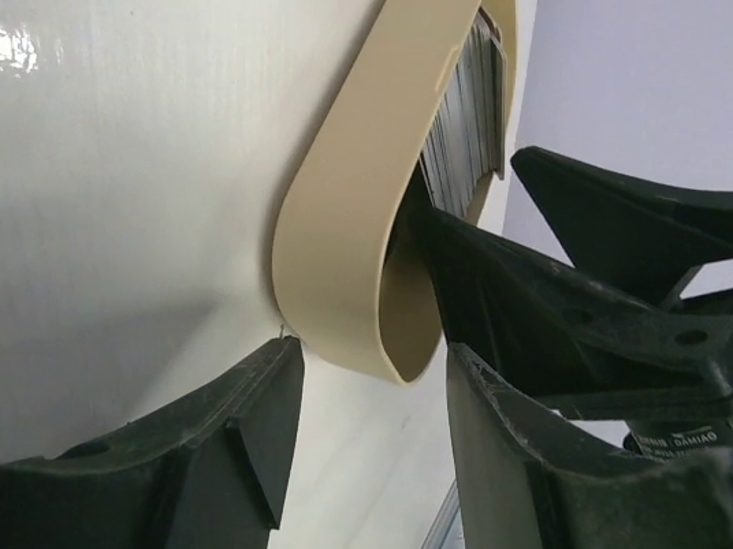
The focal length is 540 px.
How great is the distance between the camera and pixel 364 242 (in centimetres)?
15.8

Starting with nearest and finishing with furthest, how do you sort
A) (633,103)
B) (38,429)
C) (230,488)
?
(230,488) → (38,429) → (633,103)

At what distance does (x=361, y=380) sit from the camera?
0.923 feet

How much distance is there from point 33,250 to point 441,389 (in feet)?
1.299

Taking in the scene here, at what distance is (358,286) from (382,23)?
0.338 feet

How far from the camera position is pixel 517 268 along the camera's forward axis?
182 millimetres

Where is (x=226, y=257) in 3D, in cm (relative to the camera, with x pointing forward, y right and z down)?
(16.0, -4.1, -0.5)

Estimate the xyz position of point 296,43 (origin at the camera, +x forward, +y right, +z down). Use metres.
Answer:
(0.168, -0.022, -0.072)

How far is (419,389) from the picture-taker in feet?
1.292

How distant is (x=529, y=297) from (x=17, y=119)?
144mm

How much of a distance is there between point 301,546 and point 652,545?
246 mm

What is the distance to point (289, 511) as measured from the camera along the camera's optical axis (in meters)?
0.234

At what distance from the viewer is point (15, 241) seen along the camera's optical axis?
103 mm

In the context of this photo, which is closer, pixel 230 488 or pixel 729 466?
pixel 729 466

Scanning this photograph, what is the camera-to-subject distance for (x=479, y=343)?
20.2cm

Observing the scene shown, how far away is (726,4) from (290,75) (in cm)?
53.5

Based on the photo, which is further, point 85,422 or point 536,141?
point 536,141

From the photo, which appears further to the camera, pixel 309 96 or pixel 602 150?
pixel 602 150

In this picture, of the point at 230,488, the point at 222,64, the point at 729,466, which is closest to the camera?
the point at 729,466

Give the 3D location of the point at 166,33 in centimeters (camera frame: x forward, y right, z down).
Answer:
(12.4, -4.6, -5.5)

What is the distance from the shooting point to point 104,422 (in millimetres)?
131

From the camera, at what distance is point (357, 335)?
17.1cm

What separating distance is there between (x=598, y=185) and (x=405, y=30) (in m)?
0.104
